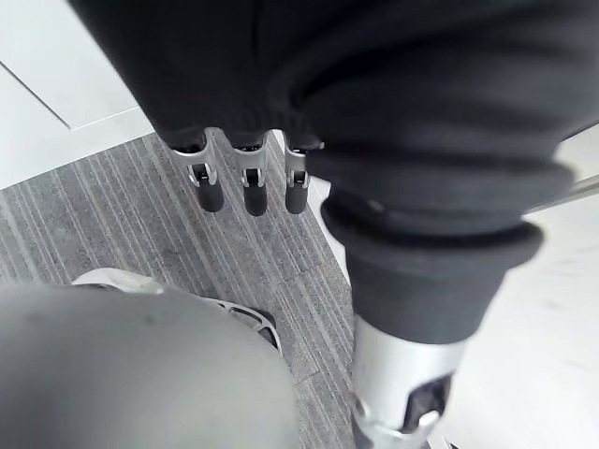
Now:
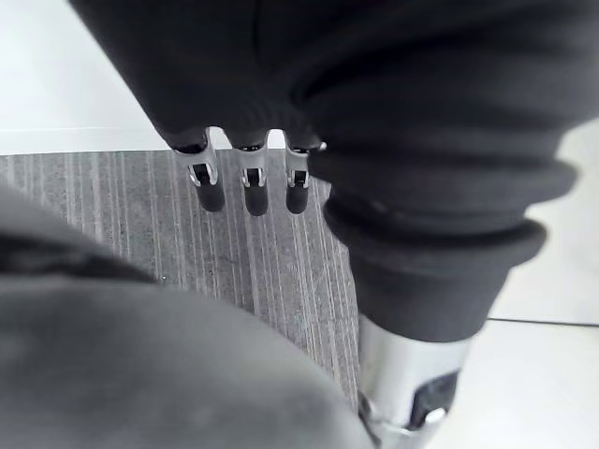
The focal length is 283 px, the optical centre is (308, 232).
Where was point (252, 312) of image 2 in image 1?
[215, 294]
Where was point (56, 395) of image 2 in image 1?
out of view
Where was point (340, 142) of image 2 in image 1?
on the gripper
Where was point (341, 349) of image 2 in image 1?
[315, 299]
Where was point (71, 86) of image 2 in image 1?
out of view
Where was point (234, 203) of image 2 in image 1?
[159, 194]
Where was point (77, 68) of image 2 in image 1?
out of view
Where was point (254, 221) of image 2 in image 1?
[185, 205]
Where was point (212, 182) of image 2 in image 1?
on the gripper
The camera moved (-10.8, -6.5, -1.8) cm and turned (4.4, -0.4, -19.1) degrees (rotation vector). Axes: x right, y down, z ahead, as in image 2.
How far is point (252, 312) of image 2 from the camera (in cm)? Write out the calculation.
In image 1: (215, 294)
Lens distortion: small
Without the rotation = (215, 294) rotated by (-4.4, 0.4, 19.1) degrees = (197, 282)
Parallax in x = 197 - 252 = -55 px
Pixels from centre = 197 - 308 = -111 px
Depth = (focal length * move right - pixels from centre * move ahead) / parallax = (283 * (-10.8) - (-111) * (-1.8)) / (-55) = (-3056.4 - 199.8) / (-55) = -3256.2 / (-55) = 59.2 cm
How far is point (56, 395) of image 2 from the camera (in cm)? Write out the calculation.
In image 1: out of view, so can't triangulate
Depth by eye: about 4.5 cm
